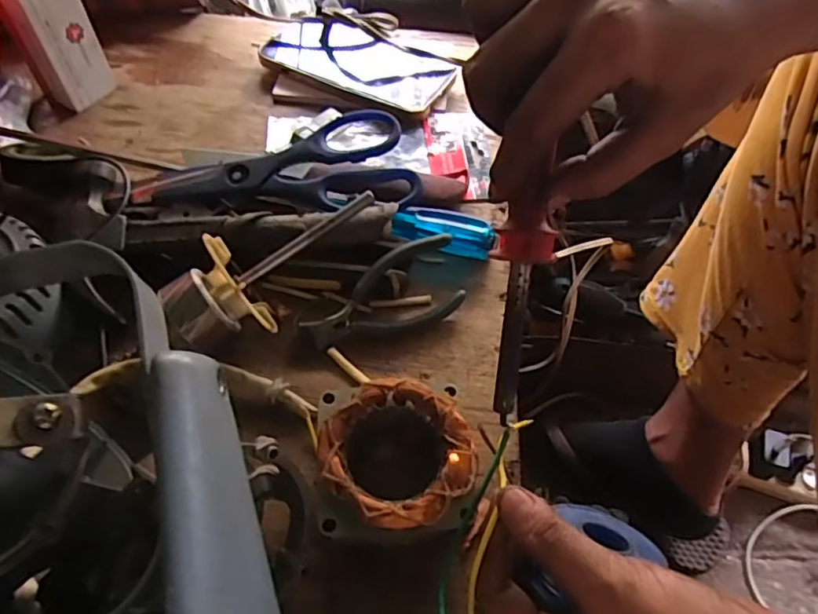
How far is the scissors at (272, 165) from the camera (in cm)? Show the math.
Edge pixels: (131, 190), (395, 146)
Real span parallel to the image plane ≈ 18.6 cm
Span in the image = √((395 - 131)² + (190 - 146)²) = 268 px
Focal length ≈ 580 px
Depth = focal length × real span / span in the image = 580 × 18.6 / 268 = 40.3 cm
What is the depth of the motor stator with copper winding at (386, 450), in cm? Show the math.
Edge pixels: (396, 377), (396, 544)
Real span parallel to the image plane ≈ 8.4 cm
Span in the image = 544 - 377 = 167 px
Depth = focal length × real span / span in the image = 580 × 8.4 / 167 = 29.2 cm
